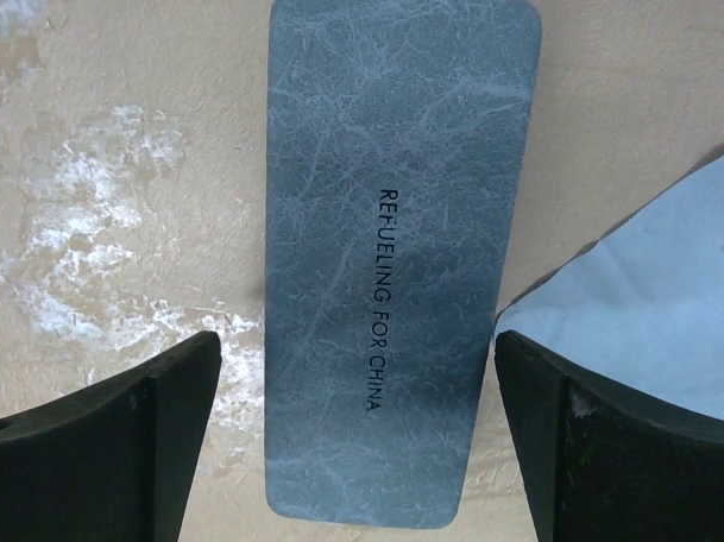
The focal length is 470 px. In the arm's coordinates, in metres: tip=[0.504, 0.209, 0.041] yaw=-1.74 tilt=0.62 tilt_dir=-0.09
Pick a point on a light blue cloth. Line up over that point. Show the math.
Light blue cloth: pixel (640, 309)
Spot straight below the gripper: (357, 341)
Error right in the picture ≈ 0.099 m
Error up in the picture ≈ 0.005 m
Picture right, in the arm's axes = (cos(yaw), sin(yaw)) = (cos(-1.74), sin(-1.74)) = (-0.168, -0.986)
Picture up, in the arm's axes = (-sin(yaw), cos(yaw)) = (0.986, -0.168)
Move = error right × picture right + error up × picture up = 0.099 × (-0.168, -0.986) + 0.005 × (0.986, -0.168) = (-0.012, -0.098) m
Target = tip + move = (0.504, 0.209) + (-0.012, -0.098) = (0.492, 0.111) m
Distance to move = √((-0.012)² + (-0.098)²) = 0.099 m
Lined up to begin with (within 0.02 m)? 0.099 ≥ 0.02, so no
